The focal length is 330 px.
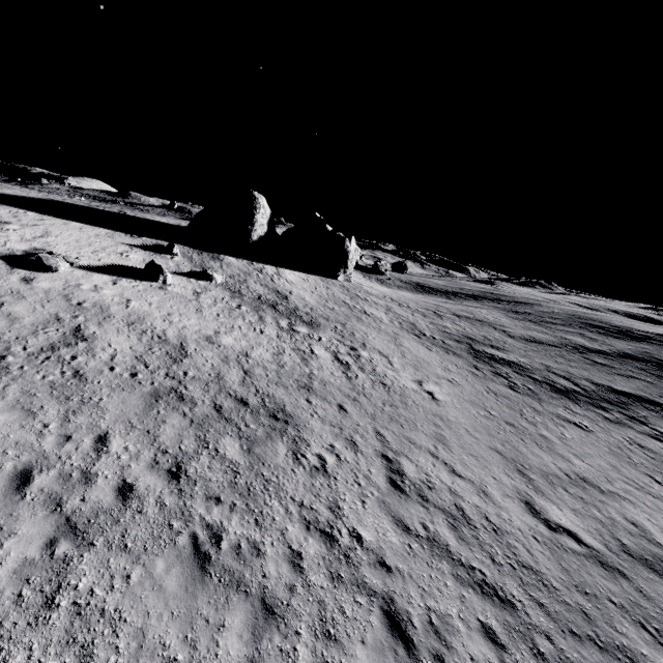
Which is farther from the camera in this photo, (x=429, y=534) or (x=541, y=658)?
(x=429, y=534)

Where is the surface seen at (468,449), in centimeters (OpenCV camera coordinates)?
(549, 471, 1327)

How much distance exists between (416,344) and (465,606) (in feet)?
65.3

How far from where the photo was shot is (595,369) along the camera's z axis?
28.9m

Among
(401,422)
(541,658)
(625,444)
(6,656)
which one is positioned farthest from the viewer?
(625,444)

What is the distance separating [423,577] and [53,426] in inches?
384

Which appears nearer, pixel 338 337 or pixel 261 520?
pixel 261 520

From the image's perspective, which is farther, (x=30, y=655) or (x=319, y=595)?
(x=319, y=595)

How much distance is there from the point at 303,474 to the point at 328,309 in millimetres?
20407

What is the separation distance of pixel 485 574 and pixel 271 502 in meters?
5.39

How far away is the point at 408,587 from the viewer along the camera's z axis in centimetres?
712

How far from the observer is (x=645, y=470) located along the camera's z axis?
47.7 feet

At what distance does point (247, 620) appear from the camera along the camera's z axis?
578cm

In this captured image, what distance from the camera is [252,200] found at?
34.0 meters

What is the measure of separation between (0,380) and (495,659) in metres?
13.6

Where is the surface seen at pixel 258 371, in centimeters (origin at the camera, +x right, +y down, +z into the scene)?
(-328, 179, 1489)

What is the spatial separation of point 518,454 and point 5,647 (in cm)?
1530

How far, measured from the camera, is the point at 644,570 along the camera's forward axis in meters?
9.16

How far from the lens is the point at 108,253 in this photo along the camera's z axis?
22.1 meters

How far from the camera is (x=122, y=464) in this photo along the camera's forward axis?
810 cm

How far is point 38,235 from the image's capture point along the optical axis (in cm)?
2045

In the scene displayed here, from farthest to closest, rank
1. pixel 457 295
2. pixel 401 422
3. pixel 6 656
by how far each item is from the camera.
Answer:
pixel 457 295, pixel 401 422, pixel 6 656

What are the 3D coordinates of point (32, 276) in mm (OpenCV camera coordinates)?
(-14150, -2624, 15695)
